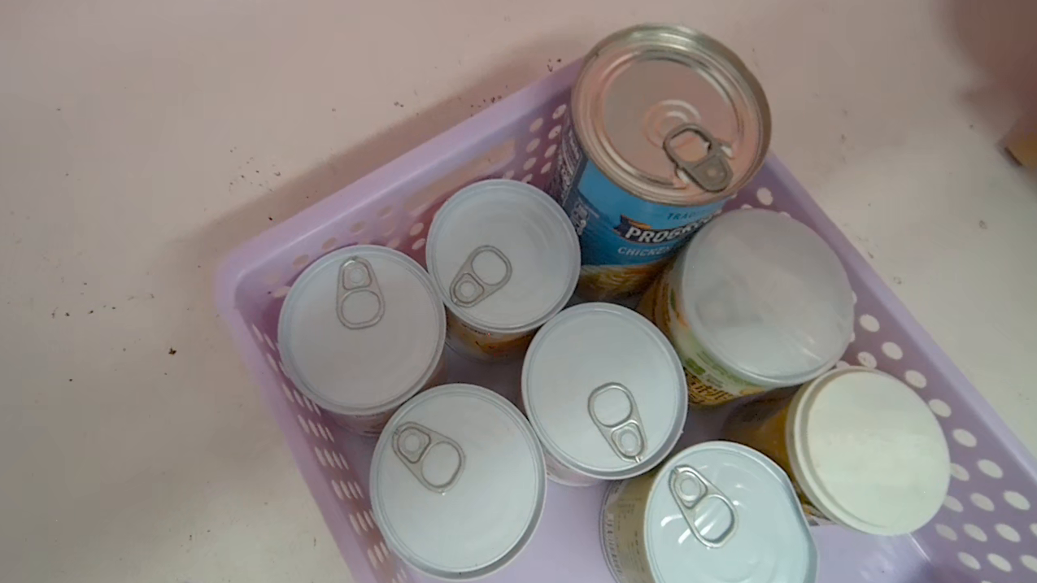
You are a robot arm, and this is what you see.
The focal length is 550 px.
Q1. width of the white-lidded can at (603,386)? Measure in cm.
A1. 7.5

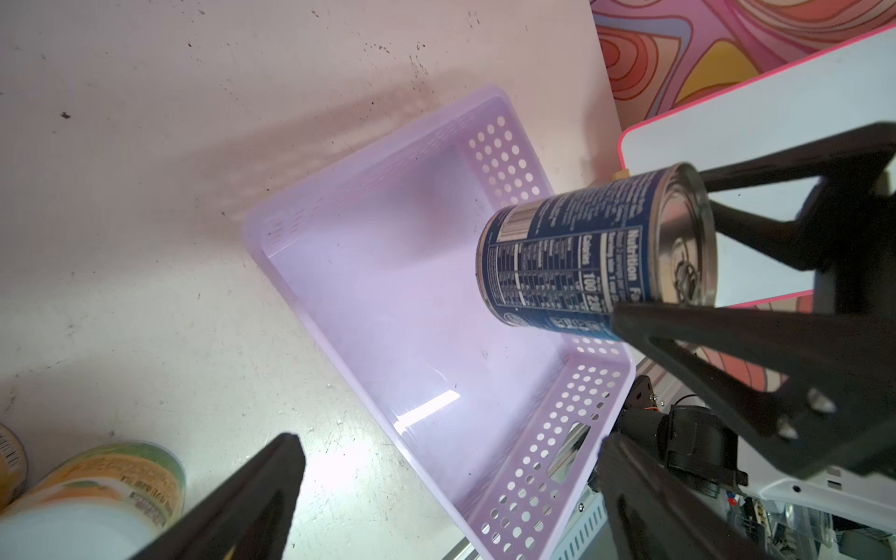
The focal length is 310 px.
Q2. width of the blue-labelled can? Measure in cm.
A2. 6.4

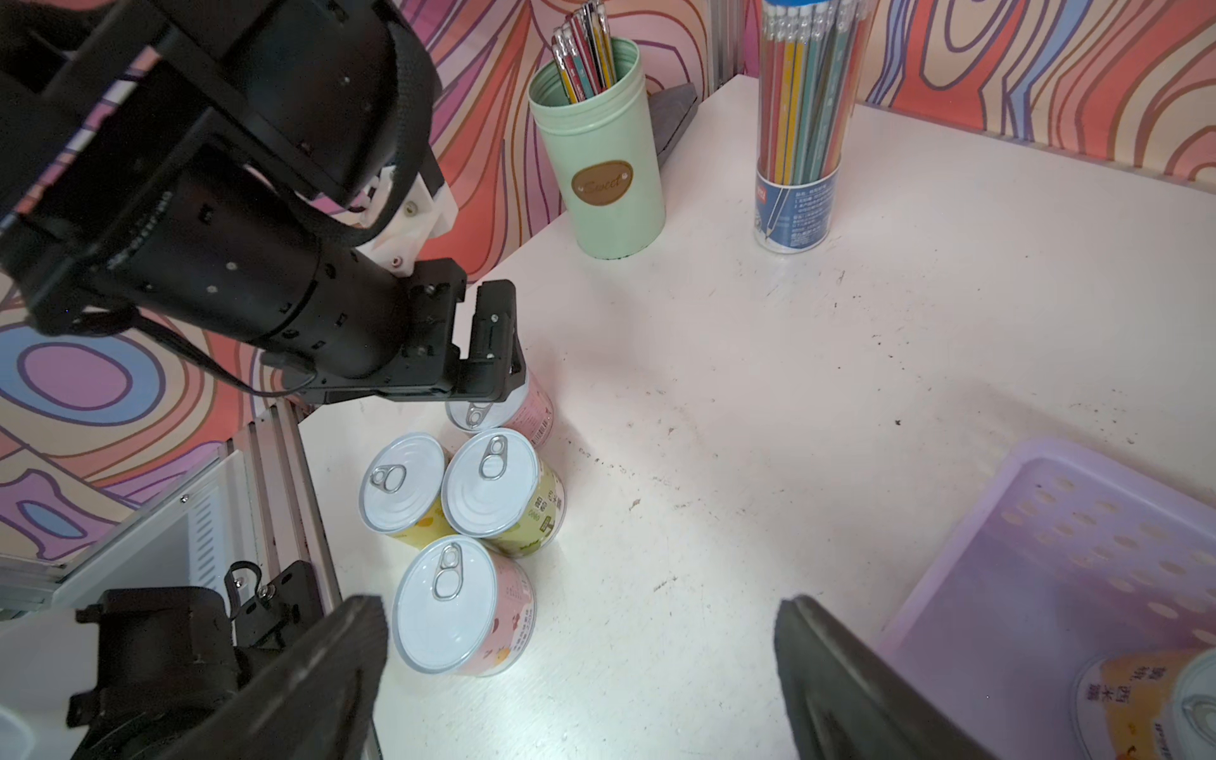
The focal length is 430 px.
Q3. width of the pink-labelled can at (466,603)? Measure in cm.
A3. 9.1

